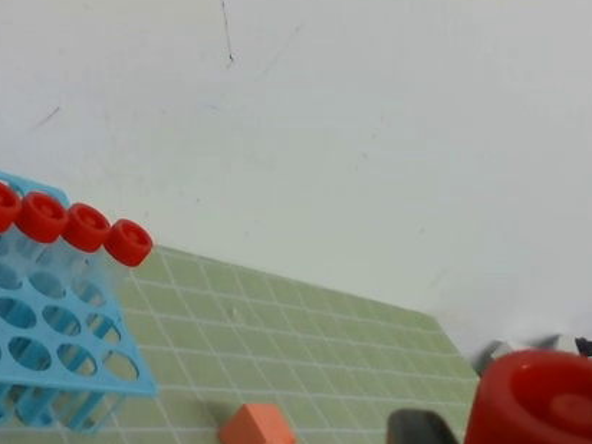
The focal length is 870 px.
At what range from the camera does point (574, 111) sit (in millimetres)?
1020

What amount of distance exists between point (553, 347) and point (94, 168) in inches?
36.86

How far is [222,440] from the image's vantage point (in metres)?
0.686

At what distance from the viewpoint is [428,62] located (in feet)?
2.810

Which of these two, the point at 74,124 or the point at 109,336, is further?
the point at 74,124

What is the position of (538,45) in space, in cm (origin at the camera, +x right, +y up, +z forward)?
(24.7, 18.0, 91.3)

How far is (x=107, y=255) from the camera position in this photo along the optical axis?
593mm

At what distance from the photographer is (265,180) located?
0.866 m

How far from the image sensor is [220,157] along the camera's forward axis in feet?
2.675

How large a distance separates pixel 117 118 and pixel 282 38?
156mm

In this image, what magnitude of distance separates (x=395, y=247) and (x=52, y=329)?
0.568 metres

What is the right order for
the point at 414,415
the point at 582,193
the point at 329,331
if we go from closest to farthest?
the point at 414,415, the point at 329,331, the point at 582,193

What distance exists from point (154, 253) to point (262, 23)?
0.269 metres

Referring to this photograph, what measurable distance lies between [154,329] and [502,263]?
59.0 cm

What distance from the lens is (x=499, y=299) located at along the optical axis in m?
1.257

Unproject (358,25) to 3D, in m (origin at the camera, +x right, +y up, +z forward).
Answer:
(0.055, 0.174, 0.781)

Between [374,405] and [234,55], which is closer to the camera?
[234,55]

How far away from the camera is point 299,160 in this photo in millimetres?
868

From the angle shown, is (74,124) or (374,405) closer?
(74,124)

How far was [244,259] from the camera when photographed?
0.943 m

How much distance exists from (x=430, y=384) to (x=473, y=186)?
248 mm

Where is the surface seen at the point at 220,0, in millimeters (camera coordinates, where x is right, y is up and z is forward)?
(-59, 174, 695)

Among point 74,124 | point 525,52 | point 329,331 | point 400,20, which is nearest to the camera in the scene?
point 74,124
